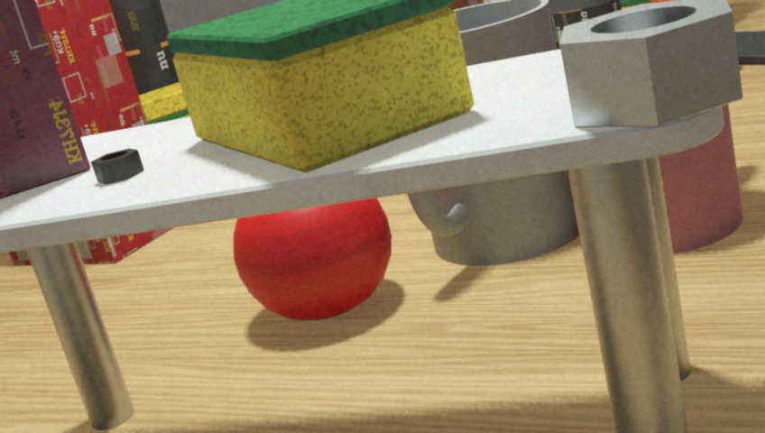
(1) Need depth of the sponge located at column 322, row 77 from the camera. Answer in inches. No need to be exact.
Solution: 10
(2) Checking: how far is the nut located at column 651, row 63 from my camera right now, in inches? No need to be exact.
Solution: 9
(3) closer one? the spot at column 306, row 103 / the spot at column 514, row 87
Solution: spot at column 306, row 103
